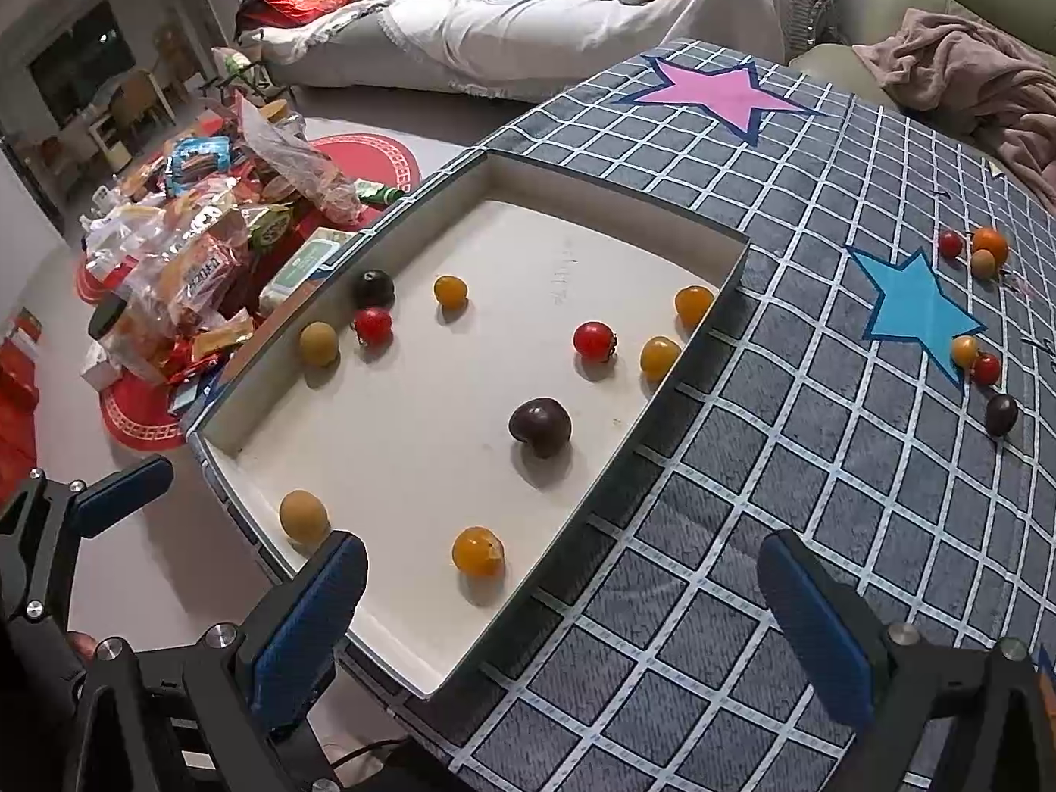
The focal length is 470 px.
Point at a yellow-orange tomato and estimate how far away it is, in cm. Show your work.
Position in the image: (477, 553)
Edge pixels: (452, 551), (504, 551)
Size in pixels = 504 - 452 = 52 px
Real size ~ 2.2 cm
Distance from the camera = focal length * real size / size in pixels = 470 * 2.2 / 52 = 19.9 cm
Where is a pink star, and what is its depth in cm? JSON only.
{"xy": [729, 95], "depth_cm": 41.1}
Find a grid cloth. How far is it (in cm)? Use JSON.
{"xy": [637, 711], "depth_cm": 16.9}
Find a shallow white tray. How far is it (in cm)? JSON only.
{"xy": [401, 441], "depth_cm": 23.8}
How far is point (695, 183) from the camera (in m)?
0.329
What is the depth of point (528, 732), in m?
0.167
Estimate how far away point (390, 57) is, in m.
1.258
